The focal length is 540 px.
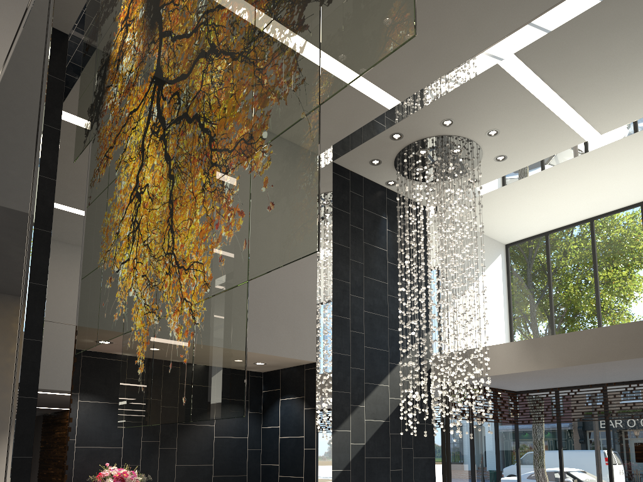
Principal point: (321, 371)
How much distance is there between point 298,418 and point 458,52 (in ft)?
16.1

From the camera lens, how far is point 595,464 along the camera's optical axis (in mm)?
9639

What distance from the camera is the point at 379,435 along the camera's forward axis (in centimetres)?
825

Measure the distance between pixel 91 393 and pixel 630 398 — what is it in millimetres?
8576

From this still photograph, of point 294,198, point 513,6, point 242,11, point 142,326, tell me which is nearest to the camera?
point 294,198

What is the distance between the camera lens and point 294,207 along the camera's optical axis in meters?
2.06

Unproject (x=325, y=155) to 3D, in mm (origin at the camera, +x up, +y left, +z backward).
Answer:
(3217, -61, -8095)

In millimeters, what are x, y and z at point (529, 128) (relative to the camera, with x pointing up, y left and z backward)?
(3311, -2846, -7402)

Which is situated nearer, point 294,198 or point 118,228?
point 294,198

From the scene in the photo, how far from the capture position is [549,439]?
33.9 feet

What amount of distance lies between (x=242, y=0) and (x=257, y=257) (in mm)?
1330

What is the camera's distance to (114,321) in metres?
3.40

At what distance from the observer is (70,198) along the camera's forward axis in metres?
5.60

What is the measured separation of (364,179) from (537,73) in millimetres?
3028

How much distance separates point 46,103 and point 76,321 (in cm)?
226

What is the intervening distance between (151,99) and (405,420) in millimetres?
6383

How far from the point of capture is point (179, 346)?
2668mm

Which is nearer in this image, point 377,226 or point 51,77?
point 51,77

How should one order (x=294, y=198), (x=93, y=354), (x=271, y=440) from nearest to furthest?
(x=294, y=198), (x=93, y=354), (x=271, y=440)

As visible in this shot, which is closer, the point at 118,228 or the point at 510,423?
the point at 118,228

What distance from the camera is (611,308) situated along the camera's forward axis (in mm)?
9705

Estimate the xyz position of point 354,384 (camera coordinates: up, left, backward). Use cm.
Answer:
(-20, -49, -802)

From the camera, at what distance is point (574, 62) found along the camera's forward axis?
6.15 meters
